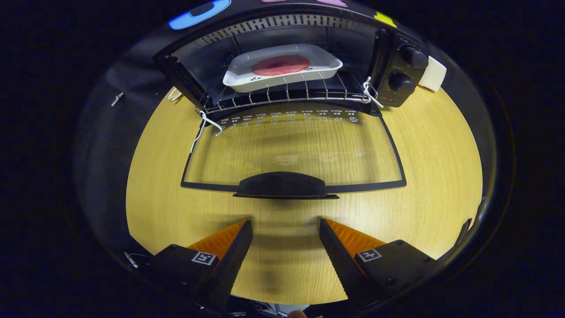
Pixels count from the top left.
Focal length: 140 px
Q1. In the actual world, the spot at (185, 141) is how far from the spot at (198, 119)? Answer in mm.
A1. Approx. 61 millimeters

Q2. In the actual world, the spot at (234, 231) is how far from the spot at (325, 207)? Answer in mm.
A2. Approx. 114 millimeters

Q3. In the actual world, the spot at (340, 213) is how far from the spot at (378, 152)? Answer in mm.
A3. Approx. 115 millimeters

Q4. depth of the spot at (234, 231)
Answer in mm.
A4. Approx. 121 millimeters

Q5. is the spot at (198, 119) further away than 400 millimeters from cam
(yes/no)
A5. No

